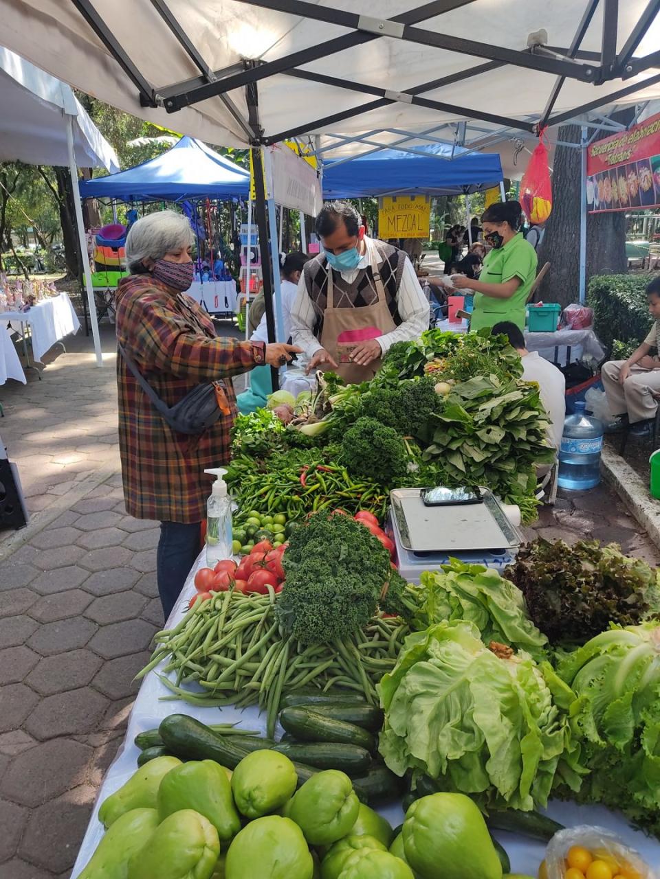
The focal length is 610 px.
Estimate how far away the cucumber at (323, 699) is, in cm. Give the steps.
Edges: (280, 701), (361, 695)
Real size ~ 20.7 cm
Size in pixels = sqrt((361 - 280)**2 + (701 - 695)**2) = 81 px
Distance = focal length * real size / size in pixels = 610 * 20.7 / 81 = 155.9 cm
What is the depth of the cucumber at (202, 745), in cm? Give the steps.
Edges: (160, 722), (235, 767)
Real size ~ 20.0 cm
Size in pixels = sqrt((235 - 160)**2 + (767 - 722)**2) = 87 px
Distance = focal length * real size / size in pixels = 610 * 20.0 / 87 = 140.2 cm
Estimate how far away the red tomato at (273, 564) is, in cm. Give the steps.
Edges: (279, 546), (279, 582)
Real size ~ 12.5 cm
Size in pixels = 582 - 546 = 36 px
Distance = focal length * real size / size in pixels = 610 * 12.5 / 36 = 211.8 cm
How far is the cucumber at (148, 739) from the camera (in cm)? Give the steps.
Edges: (134, 742), (161, 737)
Real size ~ 7.0 cm
Size in pixels = sqrt((161 - 134)**2 + (742 - 737)**2) = 27 px
Distance = focal length * real size / size in pixels = 610 * 7.0 / 27 = 158.1 cm
